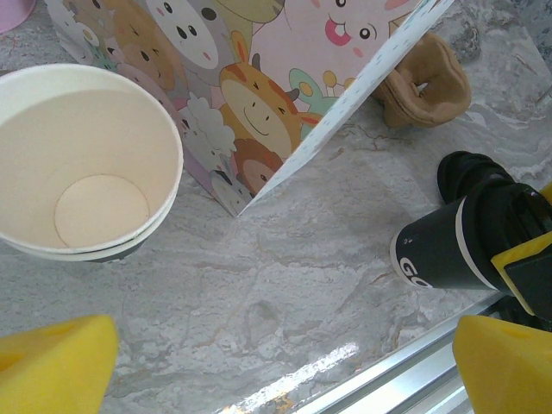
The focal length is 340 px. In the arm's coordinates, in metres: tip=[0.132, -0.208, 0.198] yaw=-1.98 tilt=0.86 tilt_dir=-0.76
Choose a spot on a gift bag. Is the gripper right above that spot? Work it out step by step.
Gift bag: pixel (260, 78)
Where the gripper would land: (194, 331)
Error right in the picture ~ 0.001 m
Error up in the picture ~ 0.114 m
Picture right, in the arm's axes = (cos(yaw), sin(yaw)) = (cos(-1.98), sin(-1.98)) = (-0.398, -0.917)
Picture up, in the arm's axes = (-sin(yaw), cos(yaw)) = (0.917, -0.398)
Move = error right * picture right + error up * picture up = 0.001 * (-0.398, -0.917) + 0.114 * (0.917, -0.398) = (0.104, -0.046) m
Goal = tip + move = (0.132, -0.208) + (0.104, -0.046) = (0.236, -0.254) m
Distance to move = sqrt(0.104**2 + (-0.046)**2) = 0.114 m
Lined up (within 0.02 m)? 0.114 >= 0.02, so no
